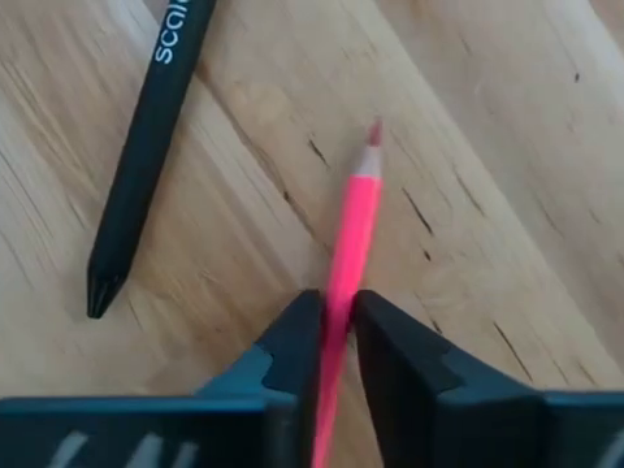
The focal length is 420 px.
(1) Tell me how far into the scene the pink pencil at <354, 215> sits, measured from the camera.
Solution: ~10.3cm
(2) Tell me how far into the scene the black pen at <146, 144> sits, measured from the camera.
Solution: ~9.9cm
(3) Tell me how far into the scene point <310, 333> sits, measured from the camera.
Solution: ~7.9cm
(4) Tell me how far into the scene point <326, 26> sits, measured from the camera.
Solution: ~10.5cm
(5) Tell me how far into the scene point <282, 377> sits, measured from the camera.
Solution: ~6.3cm
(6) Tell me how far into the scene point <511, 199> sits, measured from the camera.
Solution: ~10.9cm
